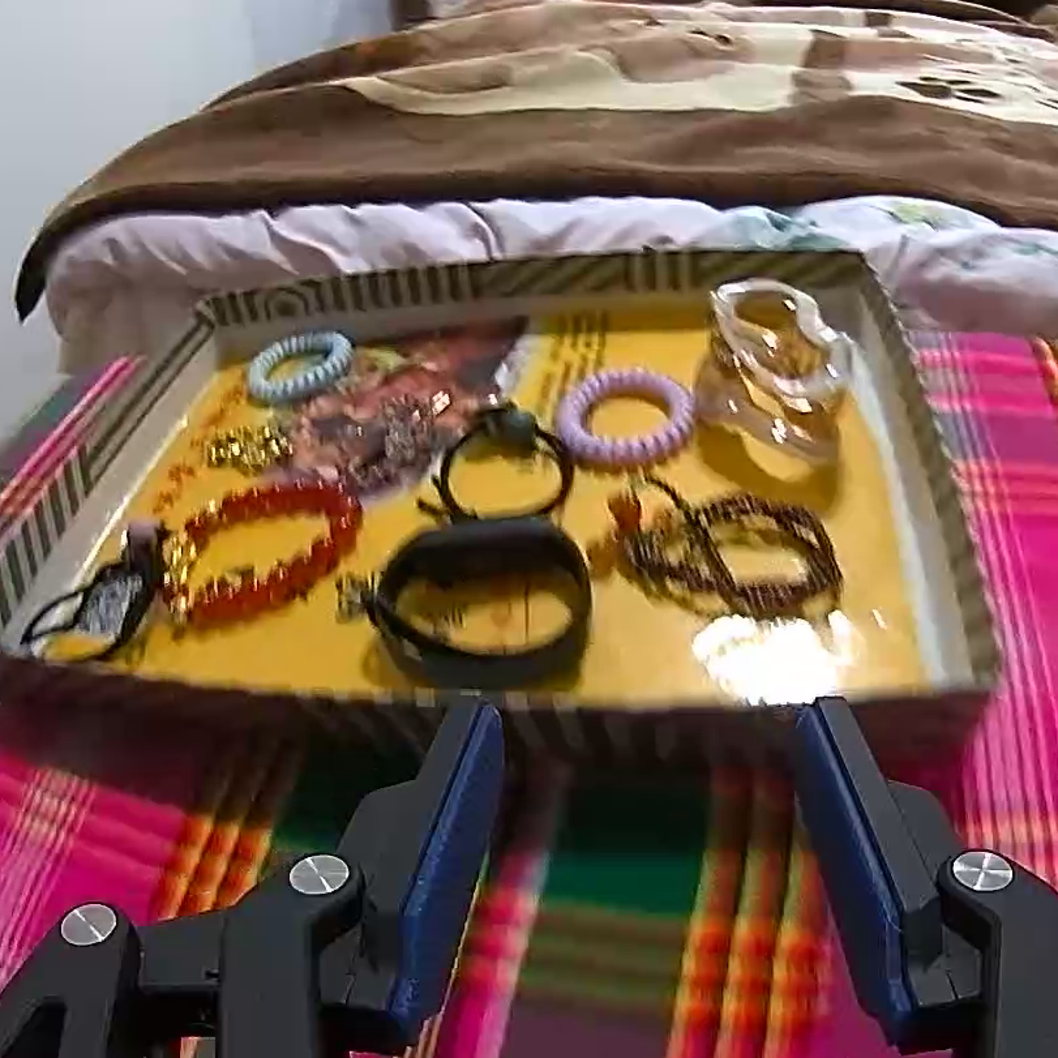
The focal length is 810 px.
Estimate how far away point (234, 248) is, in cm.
62.1
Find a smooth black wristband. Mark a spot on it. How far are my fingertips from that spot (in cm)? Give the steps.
Where the fingertips would meet: pixel (649, 739), depth ≈ 12.9 cm
Smooth black wristband: pixel (529, 545), depth ≈ 24.0 cm
Ahead = object depth - fingertip depth = 24.0 - 12.9 = 11.1 cm
Right of the fingertips ≈ -3.5 cm
Down from the fingertips ≈ -2.8 cm
Straight-line distance = √(ahead² + right² + down²) = √(11.1² + (-3.5)² + (-2.8)²) = 12.0 cm
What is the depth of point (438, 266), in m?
0.35
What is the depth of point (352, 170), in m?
0.67
